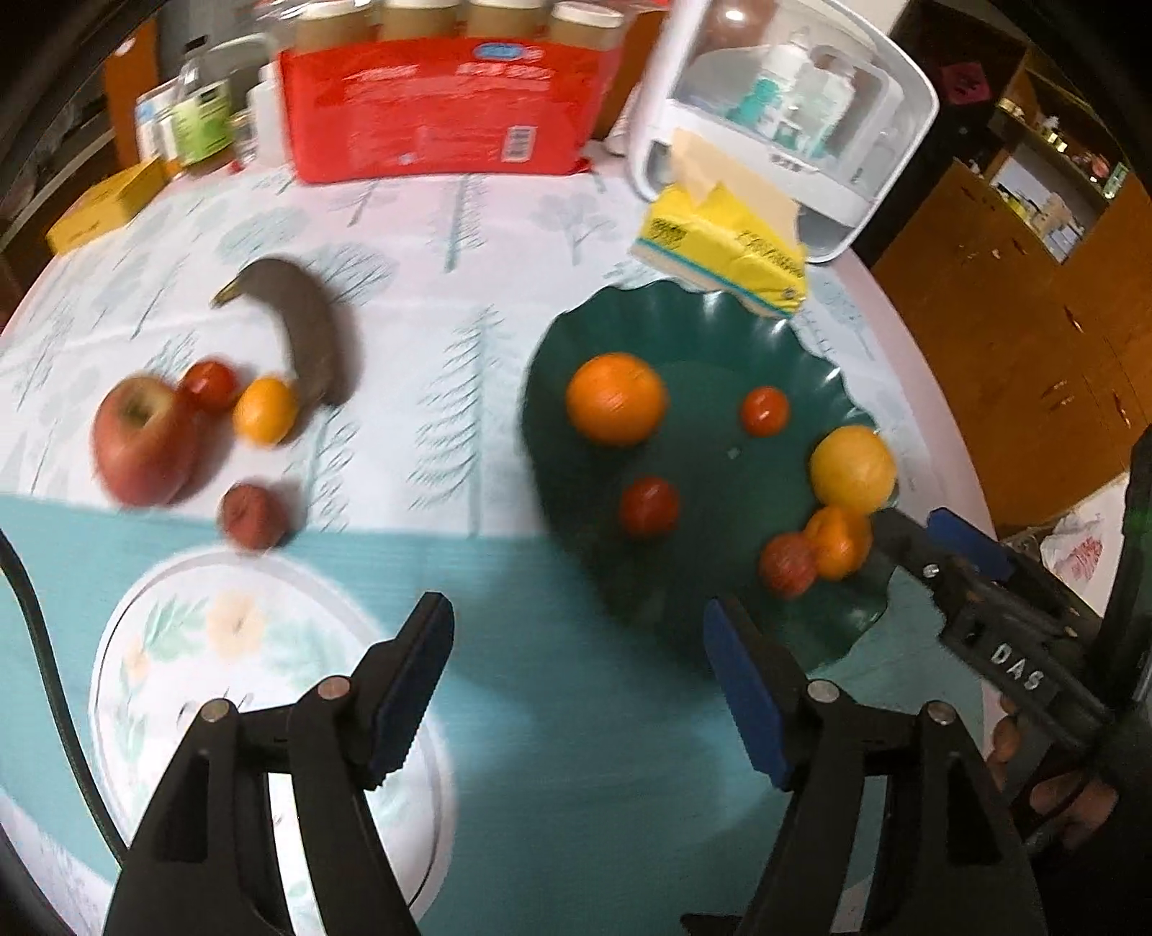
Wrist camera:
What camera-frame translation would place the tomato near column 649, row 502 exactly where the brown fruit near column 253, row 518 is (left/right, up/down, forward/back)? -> Left by 16.1 cm, down by 0.6 cm, back by 4.1 cm
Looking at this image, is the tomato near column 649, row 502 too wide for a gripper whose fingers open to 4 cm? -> No
